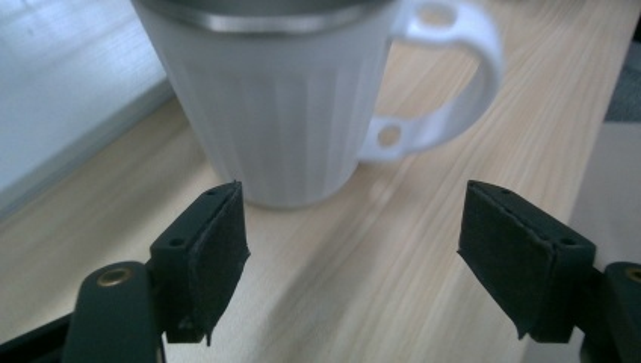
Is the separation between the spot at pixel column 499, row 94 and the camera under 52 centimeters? yes
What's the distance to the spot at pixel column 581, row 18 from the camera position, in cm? approx. 27 centimeters
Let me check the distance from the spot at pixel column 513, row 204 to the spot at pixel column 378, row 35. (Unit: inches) approx. 2 inches
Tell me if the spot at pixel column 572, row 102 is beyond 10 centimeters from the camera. yes
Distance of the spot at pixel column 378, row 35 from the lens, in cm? approx. 9 centimeters
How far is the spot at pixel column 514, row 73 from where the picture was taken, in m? approx. 0.23 meters
